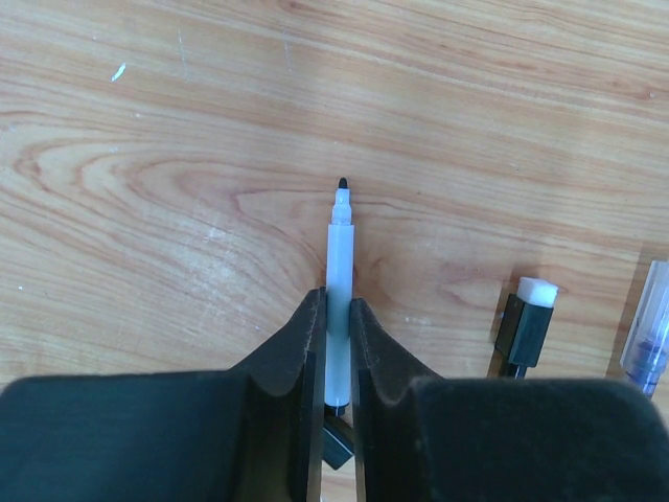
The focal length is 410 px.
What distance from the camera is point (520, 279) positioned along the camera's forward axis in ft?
0.496

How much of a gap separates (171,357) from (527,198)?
145 millimetres

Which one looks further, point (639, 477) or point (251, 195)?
point (251, 195)

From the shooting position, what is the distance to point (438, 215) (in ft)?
0.487

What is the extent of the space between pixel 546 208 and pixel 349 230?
7.3 centimetres

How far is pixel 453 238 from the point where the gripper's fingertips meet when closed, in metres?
0.048

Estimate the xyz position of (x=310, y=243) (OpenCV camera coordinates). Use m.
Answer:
(-0.011, -0.004, 0.149)

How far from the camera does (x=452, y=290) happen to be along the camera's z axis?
15.3cm

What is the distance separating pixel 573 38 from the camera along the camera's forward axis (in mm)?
140

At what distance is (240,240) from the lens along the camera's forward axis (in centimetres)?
14.8

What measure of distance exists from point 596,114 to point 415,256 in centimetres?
8.2

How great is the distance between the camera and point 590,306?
155 mm

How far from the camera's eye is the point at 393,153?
0.145 m

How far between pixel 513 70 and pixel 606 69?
0.033m

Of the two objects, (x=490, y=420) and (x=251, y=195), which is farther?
(x=251, y=195)

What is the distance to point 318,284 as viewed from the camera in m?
0.151

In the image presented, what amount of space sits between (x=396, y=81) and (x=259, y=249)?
77 mm

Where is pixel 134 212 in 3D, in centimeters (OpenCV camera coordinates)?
(-7.4, -1.5, 14.6)

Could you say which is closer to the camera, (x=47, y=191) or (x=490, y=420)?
(x=490, y=420)

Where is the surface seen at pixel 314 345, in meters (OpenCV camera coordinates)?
(-0.007, 0.024, 0.106)

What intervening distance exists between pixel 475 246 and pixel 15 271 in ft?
0.556

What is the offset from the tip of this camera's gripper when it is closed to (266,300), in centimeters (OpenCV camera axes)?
(-2.7, -0.1, 0.2)

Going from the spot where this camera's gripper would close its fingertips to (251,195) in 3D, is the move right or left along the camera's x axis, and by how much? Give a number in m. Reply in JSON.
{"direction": "left", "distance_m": 0.031}

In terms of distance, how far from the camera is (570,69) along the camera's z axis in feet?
0.465

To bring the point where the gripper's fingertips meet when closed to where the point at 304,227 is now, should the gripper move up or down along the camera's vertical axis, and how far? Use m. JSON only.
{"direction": "up", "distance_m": 0.028}
